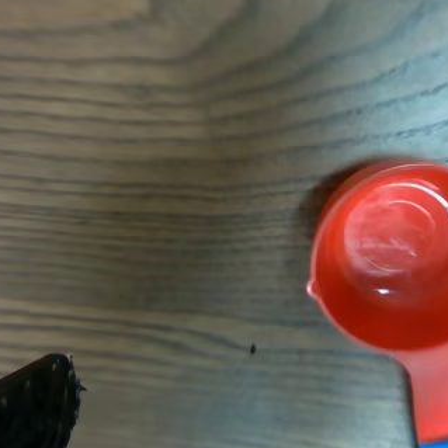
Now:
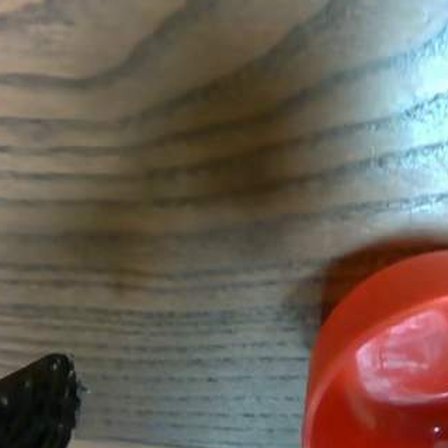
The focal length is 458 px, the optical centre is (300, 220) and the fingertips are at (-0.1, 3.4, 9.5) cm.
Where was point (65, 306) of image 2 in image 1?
[148, 212]
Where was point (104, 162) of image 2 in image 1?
[181, 112]
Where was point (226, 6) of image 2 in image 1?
[262, 15]
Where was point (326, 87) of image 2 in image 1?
[325, 64]
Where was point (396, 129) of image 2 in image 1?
[368, 91]
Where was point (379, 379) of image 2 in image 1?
[360, 257]
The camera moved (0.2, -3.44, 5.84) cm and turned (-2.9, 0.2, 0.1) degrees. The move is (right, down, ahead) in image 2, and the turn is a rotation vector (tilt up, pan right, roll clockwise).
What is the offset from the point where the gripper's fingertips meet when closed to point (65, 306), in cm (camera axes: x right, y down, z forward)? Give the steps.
Same point in image 1: (148, 212)
Lens distortion: small
Without the rotation = (148, 212) rotated by (2.9, -0.2, -0.1) degrees = (146, 189)
Shift in y = 189 - 306 = -117 px
Pixels from centre = 189 - 220 = -31 px
Depth = (focal length × move down - pixels from centre × move ahead) / shift = (458 × (-3.44) - (-31) × 5.84) / (-117) = (-1575.52 - (-181.04)) / (-117) = -1394.48 / (-117) = 11.9 cm
Right of the camera = (x - centre x) × depth / focal length = (65 - 300) × 11.9 / 458 = -6.1 cm
Down from the camera = (y - centre y) × depth / focal length = (306 - 220) × 11.9 / 458 = 2.2 cm
From the fingertips = (right, down, depth) - fingertips = (-6.1, 2.2, 11.9) - (-0.1, 3.4, 9.5) = (-6.0, -1.2, 2.4) cm
Between the fingers? no
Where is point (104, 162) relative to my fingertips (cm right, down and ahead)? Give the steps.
Same point in image 1: (181, 112)
Lens distortion: small
Without the rotation = (181, 112) rotated by (2.9, -0.2, -0.1) degrees = (177, 87)
Shift in y = 87 - 162 = -75 px
Pixels from centre = 87 - 220 = -133 px
Depth = (focal length × move down - pixels from centre × move ahead) / shift = (458 × (-3.44) - (-133) × 5.84) / (-75) = (-1575.52 - (-776.72)) / (-75) = -798.8 / (-75) = 10.7 cm
Right of the camera = (x - centre x) × depth / focal length = (104 - 300) × 10.7 / 458 = -4.6 cm
Down from the camera = (y - centre y) × depth / focal length = (162 - 220) × 10.7 / 458 = -1.4 cm
From the fingertips = (right, down, depth) - fingertips = (-4.6, -1.4, 10.7) - (-0.1, 3.4, 9.5) = (-4.5, -4.8, 1.2) cm
Between the fingers? no
